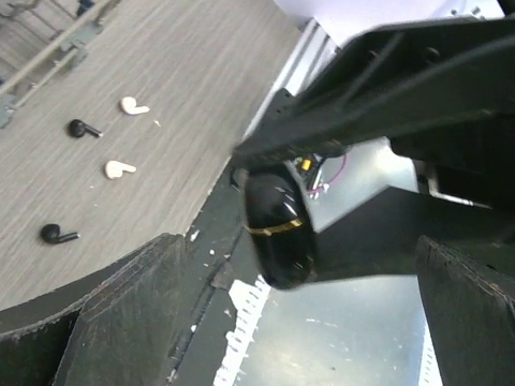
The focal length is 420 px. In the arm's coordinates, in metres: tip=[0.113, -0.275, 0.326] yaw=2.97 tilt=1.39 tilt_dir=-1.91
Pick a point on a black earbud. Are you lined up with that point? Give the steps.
Black earbud: at (49, 233)
Where the gripper would land if it went straight down: (300, 241)
Error right in the image: about -0.025 m
Error up in the image: about 0.077 m
Image right, in the arm's axes = (cos(yaw), sin(yaw)) = (cos(2.97), sin(2.97)) = (-0.985, 0.171)
Image up, in the arm's axes = (-sin(yaw), cos(yaw)) = (-0.171, -0.985)
Move = error right * image right + error up * image up = -0.025 * (-0.985, 0.171) + 0.077 * (-0.171, -0.985) = (0.011, -0.080) m
Target = tip + move = (0.113, -0.275) + (0.011, -0.080) = (0.124, -0.355) m
Length of the move = sqrt(0.011^2 + (-0.080)^2) = 0.081 m
Lined up (within 0.02 m)? 0.081 >= 0.02, so no
